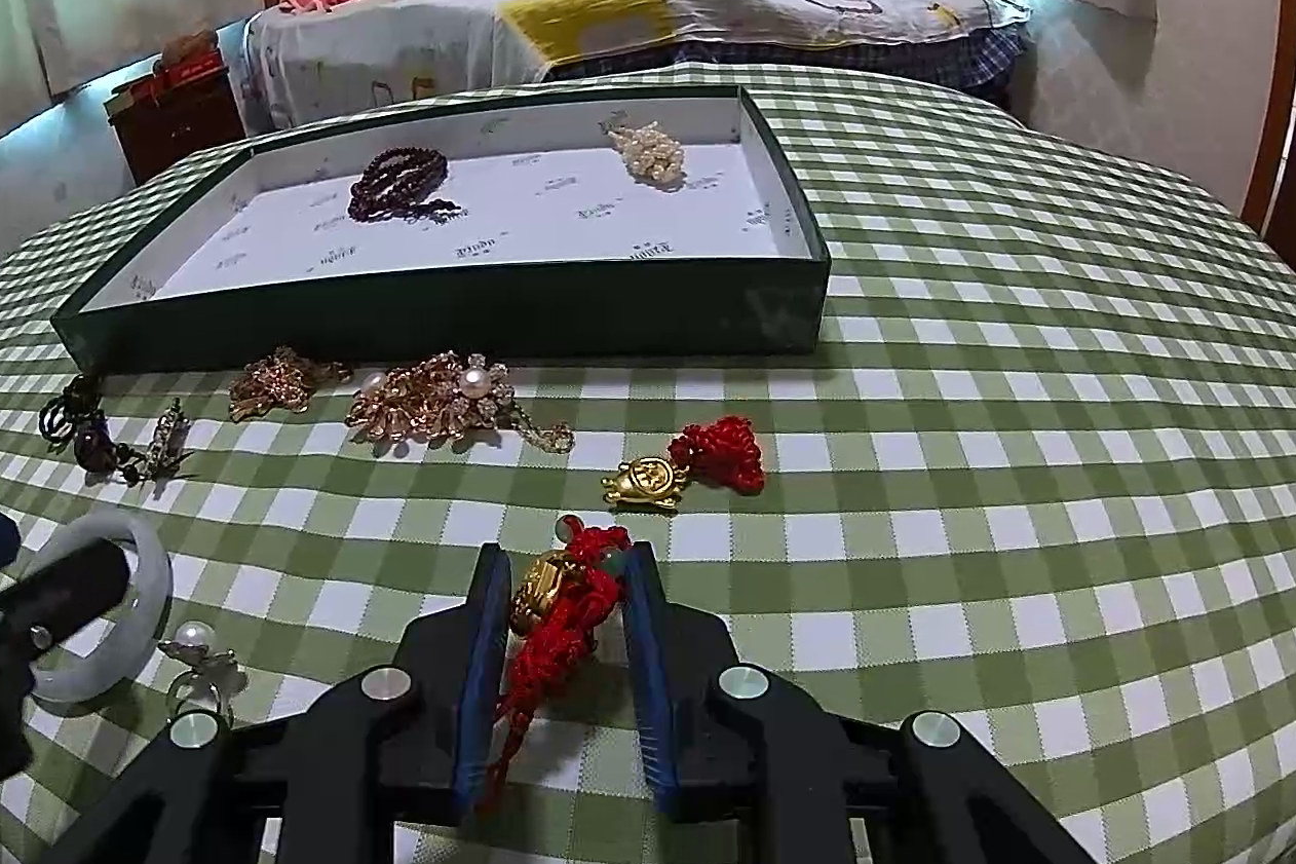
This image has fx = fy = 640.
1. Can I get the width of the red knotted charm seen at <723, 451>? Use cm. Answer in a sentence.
Measured across, the red knotted charm seen at <723, 451> comes to 2 cm.
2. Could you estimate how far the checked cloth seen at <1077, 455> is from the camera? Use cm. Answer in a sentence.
The distance between the camera and the checked cloth seen at <1077, 455> comes out to 15 cm.
